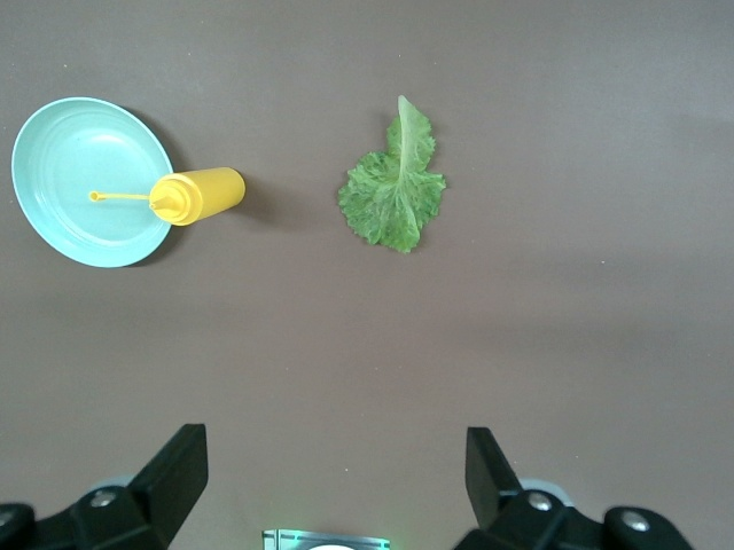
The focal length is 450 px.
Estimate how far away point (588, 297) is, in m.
0.56
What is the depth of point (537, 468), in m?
0.63
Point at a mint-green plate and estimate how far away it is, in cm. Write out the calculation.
Position in the image: (80, 146)
Endpoints: (88, 263), (95, 98)
Span in pixels = √((95 - 88)² + (263 - 98)²) = 165 px
Physical span ≈ 19.7 cm
Depth = focal length · physical span / span in pixels = 450 · 19.7 / 165 = 53.7 cm
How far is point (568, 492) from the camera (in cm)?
63.6
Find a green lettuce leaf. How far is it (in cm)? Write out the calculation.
Position in the image: (391, 197)
Endpoints: (362, 237), (431, 137)
Span in pixels = √((431 - 362)² + (237 - 137)²) = 121 px
Physical span ≈ 14.1 cm
Depth = focal length · physical span / span in pixels = 450 · 14.1 / 121 = 52.4 cm
